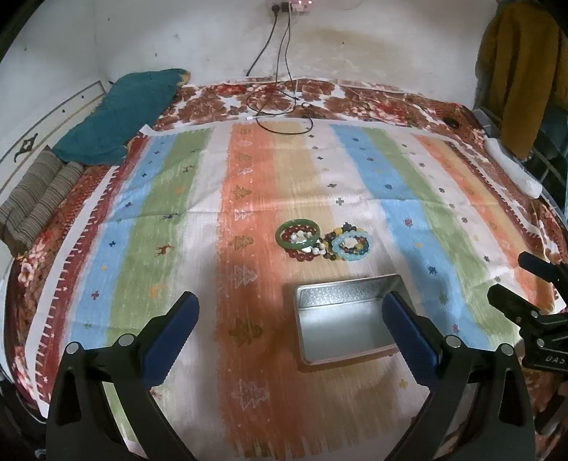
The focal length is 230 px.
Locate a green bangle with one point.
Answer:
(298, 230)

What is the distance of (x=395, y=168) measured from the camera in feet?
1.734

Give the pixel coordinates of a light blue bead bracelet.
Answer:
(351, 248)

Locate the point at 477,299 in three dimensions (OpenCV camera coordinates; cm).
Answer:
(35.1, 12.6, 28.2)

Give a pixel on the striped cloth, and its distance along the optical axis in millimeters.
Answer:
(177, 210), 403 millimeters

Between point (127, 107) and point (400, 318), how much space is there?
3.038 feet

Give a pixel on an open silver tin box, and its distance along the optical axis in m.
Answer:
[345, 320], 0.274 m

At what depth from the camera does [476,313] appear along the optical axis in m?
0.265

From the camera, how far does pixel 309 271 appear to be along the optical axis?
332 millimetres

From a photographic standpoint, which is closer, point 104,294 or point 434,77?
point 104,294

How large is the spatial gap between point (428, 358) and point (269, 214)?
0.360m

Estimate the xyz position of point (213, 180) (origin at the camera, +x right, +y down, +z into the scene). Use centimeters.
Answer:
(-15.3, -10.8, 46.3)

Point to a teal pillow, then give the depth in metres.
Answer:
(122, 114), 0.560 metres

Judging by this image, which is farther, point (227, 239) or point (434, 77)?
point (434, 77)

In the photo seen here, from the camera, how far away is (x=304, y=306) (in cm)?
28.2

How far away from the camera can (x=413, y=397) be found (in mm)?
186

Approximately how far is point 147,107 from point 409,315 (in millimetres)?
929

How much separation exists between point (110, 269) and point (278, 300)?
30.0 centimetres

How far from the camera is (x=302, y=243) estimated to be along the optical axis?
14.08 inches

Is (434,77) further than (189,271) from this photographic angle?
Yes

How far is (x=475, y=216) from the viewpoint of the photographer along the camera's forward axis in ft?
1.409

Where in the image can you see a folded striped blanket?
(34,199)

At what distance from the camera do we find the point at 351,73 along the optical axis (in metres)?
0.838
